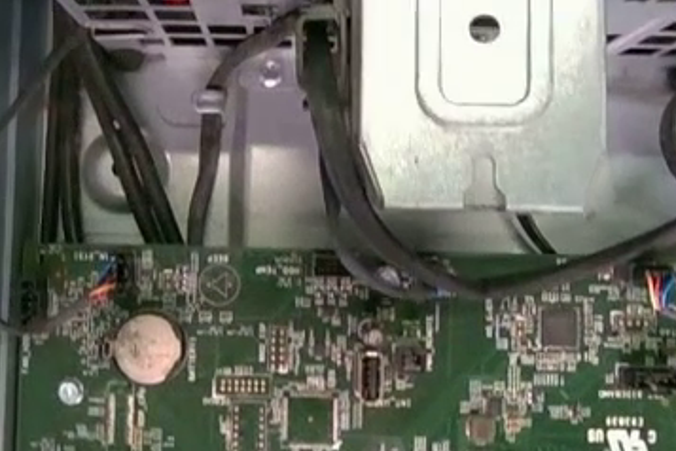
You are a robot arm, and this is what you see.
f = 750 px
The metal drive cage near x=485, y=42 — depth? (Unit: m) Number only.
0.148
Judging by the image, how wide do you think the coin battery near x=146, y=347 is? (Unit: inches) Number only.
0.9
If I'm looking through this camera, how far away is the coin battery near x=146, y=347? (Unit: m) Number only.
0.220
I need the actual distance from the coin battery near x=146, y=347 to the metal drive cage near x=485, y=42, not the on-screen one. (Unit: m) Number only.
0.130
